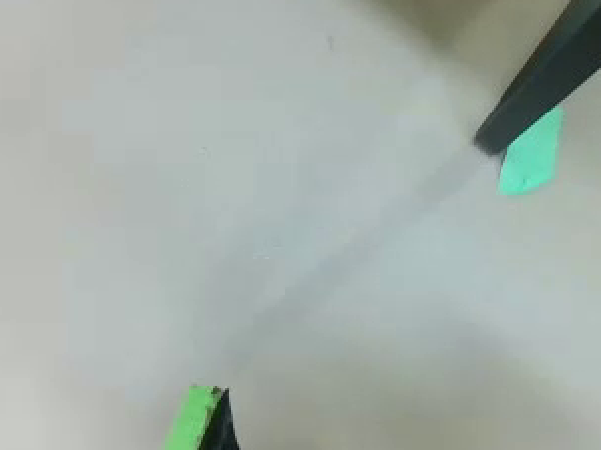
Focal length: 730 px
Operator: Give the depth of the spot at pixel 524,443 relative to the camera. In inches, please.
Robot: 9.8
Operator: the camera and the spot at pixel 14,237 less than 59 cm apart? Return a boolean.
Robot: true
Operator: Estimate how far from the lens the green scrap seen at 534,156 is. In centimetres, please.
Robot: 26.0
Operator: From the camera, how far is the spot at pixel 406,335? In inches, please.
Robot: 10.2
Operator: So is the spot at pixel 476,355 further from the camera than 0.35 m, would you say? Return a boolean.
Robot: false
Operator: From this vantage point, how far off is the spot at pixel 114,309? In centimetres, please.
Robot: 26.9
